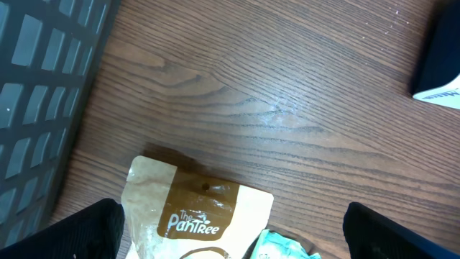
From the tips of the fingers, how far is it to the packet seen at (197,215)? Around 14.5 cm
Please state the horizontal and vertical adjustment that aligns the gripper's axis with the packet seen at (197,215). 3.2 cm to the left / 10.3 cm down
